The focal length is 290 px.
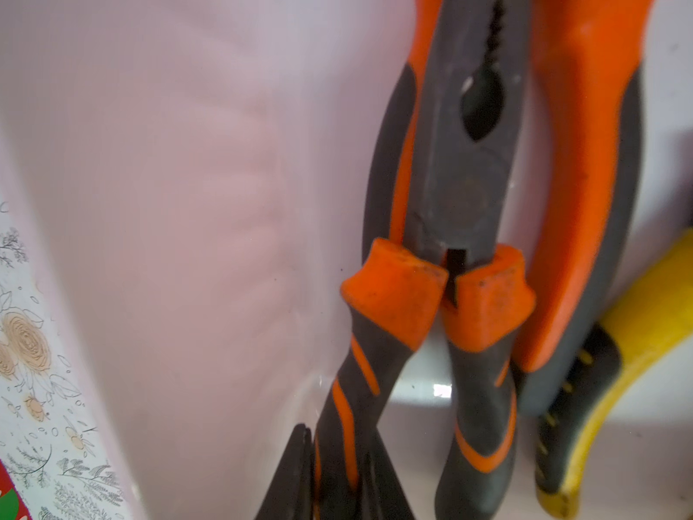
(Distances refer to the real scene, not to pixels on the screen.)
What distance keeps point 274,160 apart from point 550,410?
0.102 metres

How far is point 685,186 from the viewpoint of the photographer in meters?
0.068

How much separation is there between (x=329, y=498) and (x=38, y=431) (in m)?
0.260

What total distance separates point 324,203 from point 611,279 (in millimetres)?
75

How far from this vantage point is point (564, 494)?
78 mm

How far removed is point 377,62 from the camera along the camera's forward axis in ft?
0.256

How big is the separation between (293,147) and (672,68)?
9.0 centimetres

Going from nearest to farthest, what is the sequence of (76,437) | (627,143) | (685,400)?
(627,143)
(685,400)
(76,437)

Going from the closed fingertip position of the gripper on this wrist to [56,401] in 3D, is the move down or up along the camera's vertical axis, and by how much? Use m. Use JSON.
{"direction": "down", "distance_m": 0.030}

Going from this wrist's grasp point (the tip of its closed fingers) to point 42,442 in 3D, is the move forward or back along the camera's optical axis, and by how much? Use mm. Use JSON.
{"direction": "forward", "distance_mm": 109}

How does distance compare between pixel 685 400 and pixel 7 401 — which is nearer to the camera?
pixel 685 400

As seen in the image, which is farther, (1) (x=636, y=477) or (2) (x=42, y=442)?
(2) (x=42, y=442)

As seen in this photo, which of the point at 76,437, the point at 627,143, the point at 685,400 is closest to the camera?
the point at 627,143

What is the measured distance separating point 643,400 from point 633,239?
4.5cm

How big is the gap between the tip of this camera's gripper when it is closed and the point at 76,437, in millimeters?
208

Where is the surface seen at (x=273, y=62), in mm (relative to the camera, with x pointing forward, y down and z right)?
(84, -53, -21)

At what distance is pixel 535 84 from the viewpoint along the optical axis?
0.222ft

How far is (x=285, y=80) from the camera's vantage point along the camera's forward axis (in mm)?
85

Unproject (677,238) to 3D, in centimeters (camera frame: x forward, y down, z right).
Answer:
(7.0, -0.5, 7.9)

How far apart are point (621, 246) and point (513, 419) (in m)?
0.043

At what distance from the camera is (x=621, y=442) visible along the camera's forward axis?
87 millimetres

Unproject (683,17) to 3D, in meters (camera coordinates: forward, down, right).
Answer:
(0.061, -0.046, 0.069)

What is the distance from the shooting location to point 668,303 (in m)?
0.065

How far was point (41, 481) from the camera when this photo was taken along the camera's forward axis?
0.725 ft

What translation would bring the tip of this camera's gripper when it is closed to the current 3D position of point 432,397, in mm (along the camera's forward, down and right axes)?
(7, -9, 30)

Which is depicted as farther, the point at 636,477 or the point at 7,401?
the point at 7,401

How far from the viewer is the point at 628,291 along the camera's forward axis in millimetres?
72
